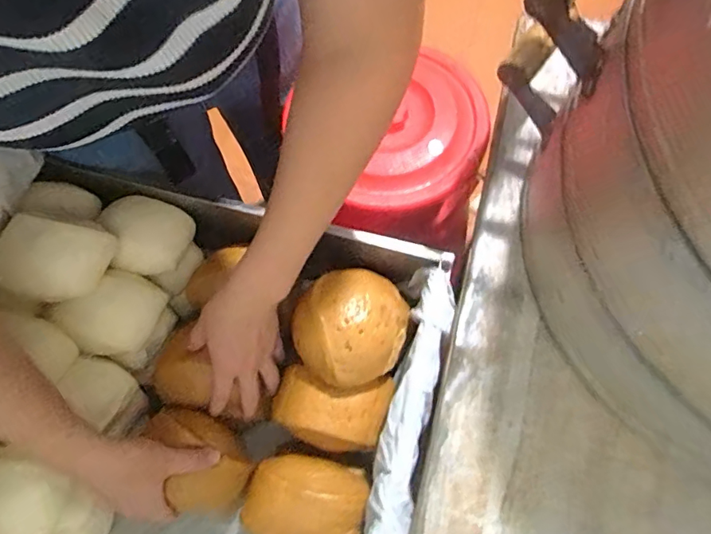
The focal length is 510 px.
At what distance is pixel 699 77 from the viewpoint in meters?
0.26

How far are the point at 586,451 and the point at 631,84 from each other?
12.13 inches

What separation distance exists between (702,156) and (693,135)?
12 mm

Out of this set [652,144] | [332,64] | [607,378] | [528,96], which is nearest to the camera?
[652,144]

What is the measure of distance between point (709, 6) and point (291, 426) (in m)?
0.45

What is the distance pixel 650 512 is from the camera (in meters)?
0.44

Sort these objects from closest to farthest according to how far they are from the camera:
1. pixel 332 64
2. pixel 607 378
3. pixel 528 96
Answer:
pixel 332 64
pixel 607 378
pixel 528 96

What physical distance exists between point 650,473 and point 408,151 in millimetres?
396

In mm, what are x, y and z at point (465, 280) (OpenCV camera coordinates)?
(109, 13, 514)

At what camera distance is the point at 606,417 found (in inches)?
18.36

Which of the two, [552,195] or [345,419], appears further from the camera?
[345,419]

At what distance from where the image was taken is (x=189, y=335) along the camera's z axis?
51.8 cm

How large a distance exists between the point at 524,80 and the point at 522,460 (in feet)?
1.13

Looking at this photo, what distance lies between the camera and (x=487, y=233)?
529 millimetres

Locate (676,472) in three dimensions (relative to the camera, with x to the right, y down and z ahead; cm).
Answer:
(27.3, 17.5, 44.7)

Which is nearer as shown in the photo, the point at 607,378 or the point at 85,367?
the point at 607,378

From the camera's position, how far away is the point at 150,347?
1.799 feet

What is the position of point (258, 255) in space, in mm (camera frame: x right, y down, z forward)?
(-87, -10, 448)

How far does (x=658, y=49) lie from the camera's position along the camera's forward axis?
295 millimetres

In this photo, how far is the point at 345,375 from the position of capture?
1.555 feet

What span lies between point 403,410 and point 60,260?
1.137 feet

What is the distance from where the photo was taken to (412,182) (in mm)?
594
